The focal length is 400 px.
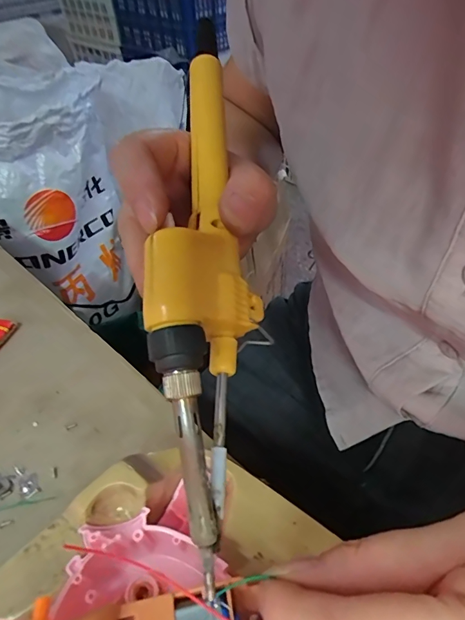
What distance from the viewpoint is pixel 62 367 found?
0.988 ft

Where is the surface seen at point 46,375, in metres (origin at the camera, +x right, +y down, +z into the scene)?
(-0.135, 0.048, 0.293)

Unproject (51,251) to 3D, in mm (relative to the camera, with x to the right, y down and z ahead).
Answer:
(-307, -99, 682)

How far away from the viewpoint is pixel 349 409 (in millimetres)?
283

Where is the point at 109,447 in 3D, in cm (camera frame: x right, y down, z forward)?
(-7.7, 8.5, 25.0)

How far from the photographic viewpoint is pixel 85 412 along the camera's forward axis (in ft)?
0.883

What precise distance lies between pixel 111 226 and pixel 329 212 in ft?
2.144

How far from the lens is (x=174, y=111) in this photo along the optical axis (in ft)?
7.753

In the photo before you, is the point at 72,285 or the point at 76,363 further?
the point at 72,285

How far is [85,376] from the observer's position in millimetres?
296

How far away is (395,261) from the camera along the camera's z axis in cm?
18.6

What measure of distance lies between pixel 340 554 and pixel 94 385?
0.213 m

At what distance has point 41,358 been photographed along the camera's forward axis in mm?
303

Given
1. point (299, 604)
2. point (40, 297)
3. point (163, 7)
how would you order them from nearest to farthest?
point (299, 604) < point (40, 297) < point (163, 7)

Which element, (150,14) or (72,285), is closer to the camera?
(72,285)

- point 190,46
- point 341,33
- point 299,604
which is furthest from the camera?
point 190,46

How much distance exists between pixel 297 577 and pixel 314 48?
23.9 centimetres

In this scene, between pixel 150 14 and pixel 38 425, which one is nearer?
pixel 38 425

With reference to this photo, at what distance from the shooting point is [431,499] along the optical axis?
254mm

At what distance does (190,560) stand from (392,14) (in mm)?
255

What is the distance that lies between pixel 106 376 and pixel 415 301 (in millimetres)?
212

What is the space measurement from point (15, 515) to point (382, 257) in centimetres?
24.0

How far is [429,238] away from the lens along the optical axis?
0.169 metres
